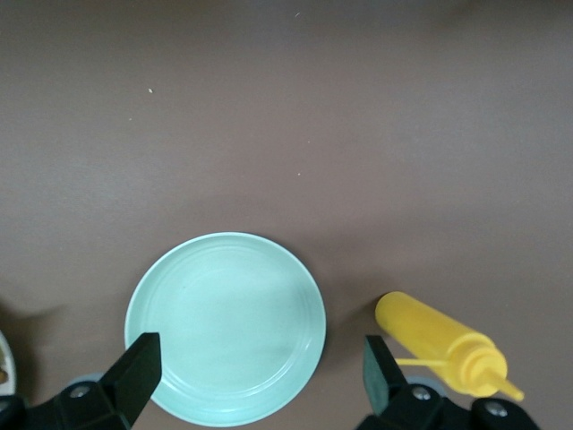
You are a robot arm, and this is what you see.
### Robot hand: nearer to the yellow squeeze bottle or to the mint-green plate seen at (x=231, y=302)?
the yellow squeeze bottle

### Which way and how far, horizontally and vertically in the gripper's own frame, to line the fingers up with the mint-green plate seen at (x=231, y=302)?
left 48 mm; down 55 mm

